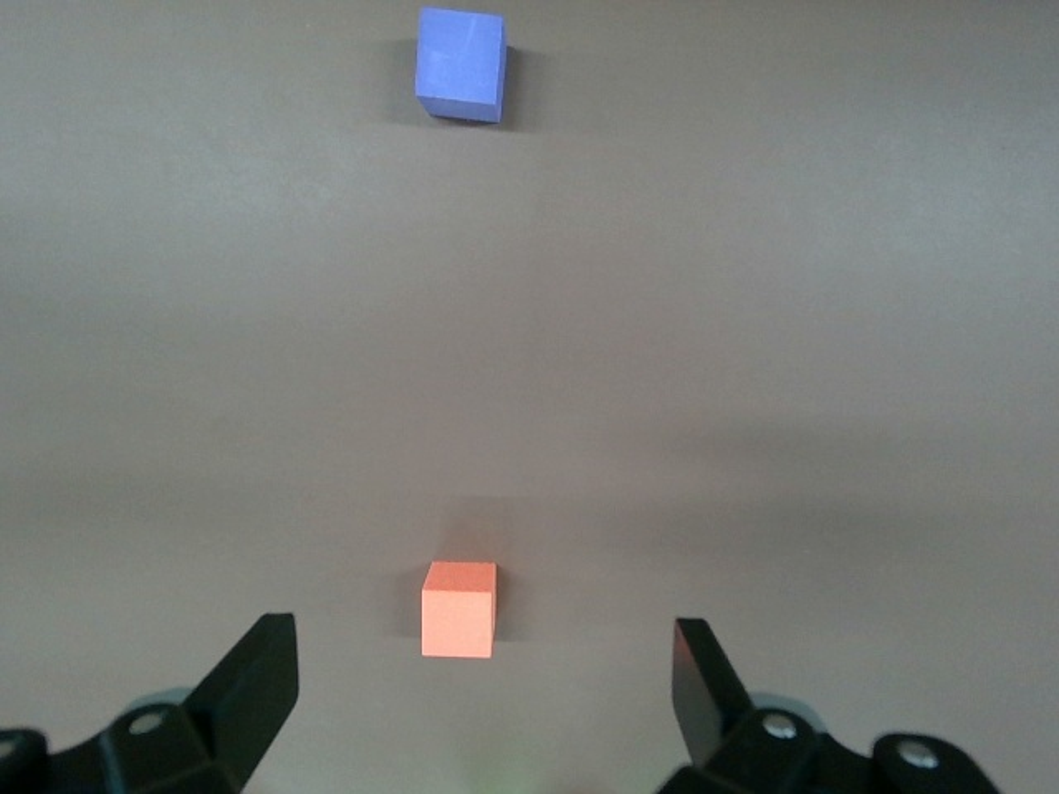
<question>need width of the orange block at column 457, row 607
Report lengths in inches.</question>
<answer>2.5 in</answer>
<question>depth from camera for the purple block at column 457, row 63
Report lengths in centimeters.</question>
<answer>46.0 cm</answer>
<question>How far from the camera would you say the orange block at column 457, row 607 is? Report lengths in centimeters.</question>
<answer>54.2 cm</answer>
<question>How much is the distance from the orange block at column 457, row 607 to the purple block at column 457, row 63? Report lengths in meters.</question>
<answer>0.428 m</answer>
